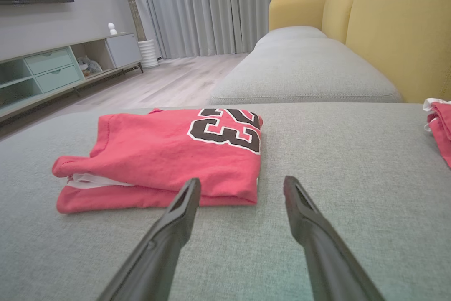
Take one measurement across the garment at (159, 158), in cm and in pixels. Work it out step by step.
Physical span ~ 21.4 cm
Edges: (54, 164), (259, 154)
Span in pixels = sqrt((259 - 54)**2 + (164 - 154)**2) = 205 px
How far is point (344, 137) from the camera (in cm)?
26.1
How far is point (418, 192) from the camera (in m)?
0.181
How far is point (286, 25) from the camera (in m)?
2.351
